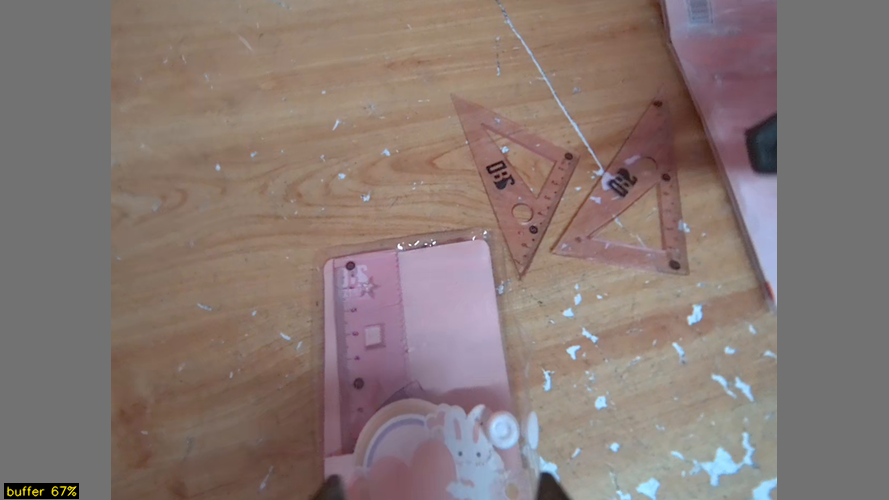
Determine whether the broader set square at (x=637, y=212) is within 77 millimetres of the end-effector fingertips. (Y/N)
N
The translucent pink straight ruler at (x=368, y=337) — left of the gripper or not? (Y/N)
Y
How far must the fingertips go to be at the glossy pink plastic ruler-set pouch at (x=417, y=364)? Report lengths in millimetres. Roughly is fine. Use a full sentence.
The glossy pink plastic ruler-set pouch at (x=417, y=364) lies roughly 67 millimetres from the fingertips.
